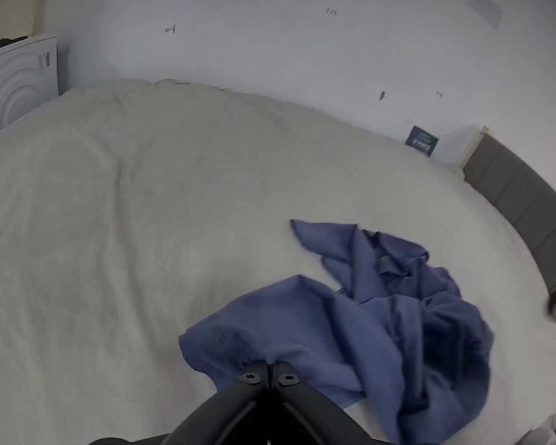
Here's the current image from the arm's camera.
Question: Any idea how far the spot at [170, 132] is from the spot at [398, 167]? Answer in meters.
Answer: 0.612 m

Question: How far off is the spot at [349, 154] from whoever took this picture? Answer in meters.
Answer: 0.579 m

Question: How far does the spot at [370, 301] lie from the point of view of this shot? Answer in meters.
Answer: 0.215 m

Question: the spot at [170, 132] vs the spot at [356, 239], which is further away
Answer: the spot at [170, 132]

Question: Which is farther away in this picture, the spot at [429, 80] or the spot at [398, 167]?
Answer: the spot at [429, 80]

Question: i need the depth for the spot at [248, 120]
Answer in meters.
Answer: 0.578 m

